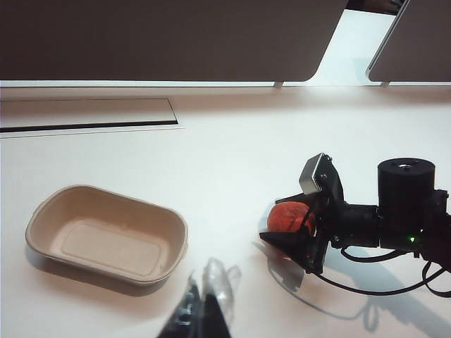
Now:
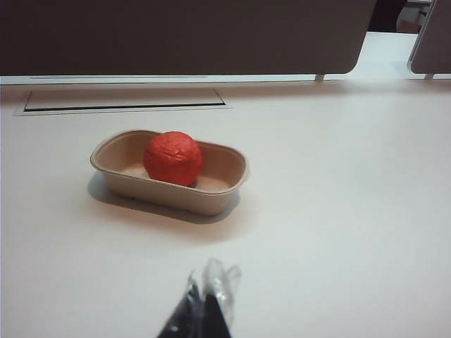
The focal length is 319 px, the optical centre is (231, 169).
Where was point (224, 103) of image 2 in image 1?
[177, 120]
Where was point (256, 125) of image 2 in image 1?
[206, 155]
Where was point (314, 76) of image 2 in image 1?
[273, 83]
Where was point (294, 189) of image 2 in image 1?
[232, 245]
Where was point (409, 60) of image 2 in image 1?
[368, 68]
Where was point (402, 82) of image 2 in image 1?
[358, 91]
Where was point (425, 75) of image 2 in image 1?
[381, 83]
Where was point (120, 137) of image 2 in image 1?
[57, 197]
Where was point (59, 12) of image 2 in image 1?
out of view
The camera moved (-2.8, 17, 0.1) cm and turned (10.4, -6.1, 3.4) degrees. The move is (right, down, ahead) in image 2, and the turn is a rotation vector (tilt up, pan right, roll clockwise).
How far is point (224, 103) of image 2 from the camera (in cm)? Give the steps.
Same point in image 1: (177, 120)
Lens distortion: small
With the camera's turn undone = (177, 120) rotated by (-10.4, 6.1, -3.4) degrees = (211, 181)
Shift in y = 181 - 103 = 78 px
Pixels from centre = 181 - 169 = 12 px
Depth = (focal length · move down - pixels from centre · move ahead) / shift = (319 · 17 - 12 · 0.1) / 78 = (5423 - 1.2) / 78 = 5421.8 / 78 = 69.5 cm
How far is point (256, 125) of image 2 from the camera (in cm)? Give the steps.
Same point in image 1: (206, 155)
Lens distortion: small
With the camera's turn undone = (206, 155) rotated by (-10.4, 6.1, -3.4) degrees = (241, 214)
Shift in y = 214 - 125 = 89 px
Pixels from centre = 214 - 169 = 45 px
Depth = (focal length · move down - pixels from centre · move ahead) / shift = (319 · 17 - 45 · 0.1) / 89 = (5423 - 4.5) / 89 = 5418.5 / 89 = 60.9 cm
